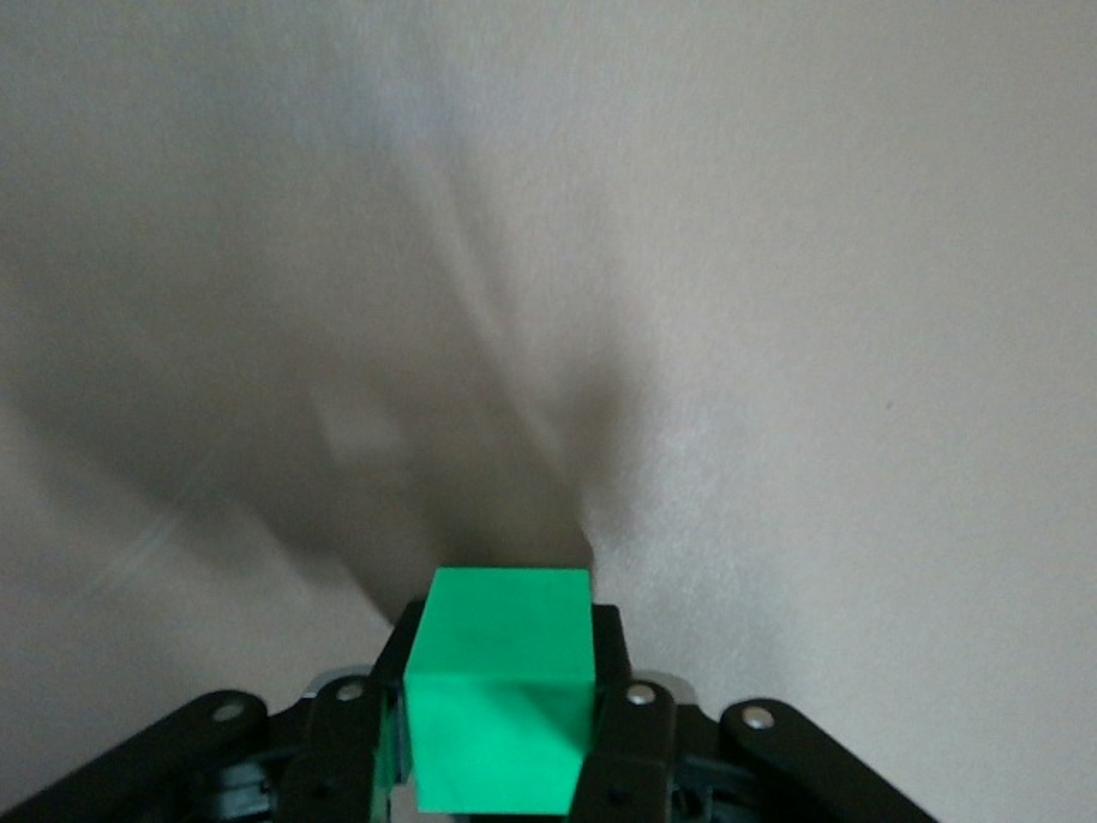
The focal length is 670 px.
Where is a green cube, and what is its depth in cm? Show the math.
Location: (501, 710)
Opposite edges: (405, 690), (593, 690)
Apparent size = 593 - 405 = 188 px
Actual size ~ 3.3 cm
Distance from the camera = focal length * actual size / apparent size = 670 * 3.3 / 188 = 11.8 cm
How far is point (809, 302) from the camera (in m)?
0.148
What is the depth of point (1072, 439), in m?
0.161
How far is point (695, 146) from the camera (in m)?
0.137
